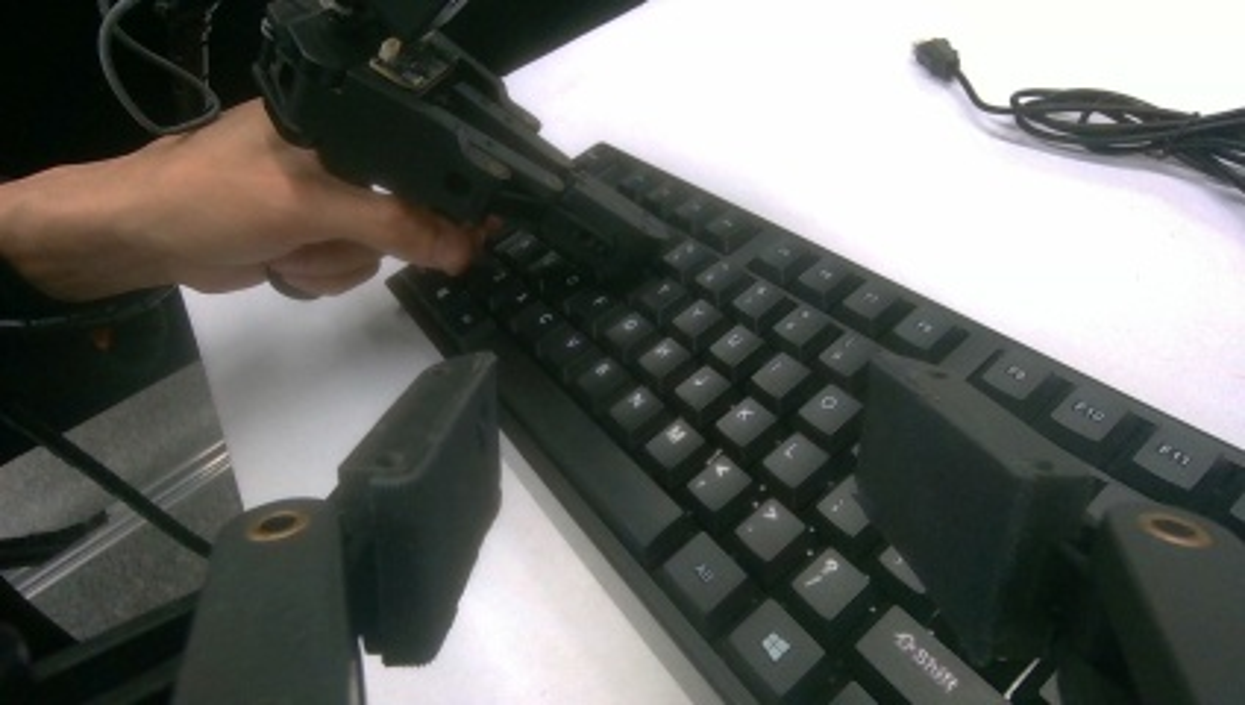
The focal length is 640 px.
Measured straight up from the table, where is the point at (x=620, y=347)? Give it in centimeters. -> Its height is 2 cm.
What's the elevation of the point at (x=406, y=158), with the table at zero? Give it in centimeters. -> Its height is 9 cm.
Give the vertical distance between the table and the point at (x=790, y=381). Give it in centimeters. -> Its height is 2 cm.
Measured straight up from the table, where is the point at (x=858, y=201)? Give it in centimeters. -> Its height is 0 cm.
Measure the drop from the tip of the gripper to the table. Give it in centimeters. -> The drop is 9 cm.
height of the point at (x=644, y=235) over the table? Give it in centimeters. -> It's 4 cm up.
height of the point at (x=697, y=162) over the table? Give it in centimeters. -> It's 0 cm up.
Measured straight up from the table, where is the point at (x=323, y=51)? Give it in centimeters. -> Its height is 12 cm.
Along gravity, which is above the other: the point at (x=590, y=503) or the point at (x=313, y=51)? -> The point at (x=313, y=51) is higher.
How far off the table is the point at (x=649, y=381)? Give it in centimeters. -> Its height is 2 cm.
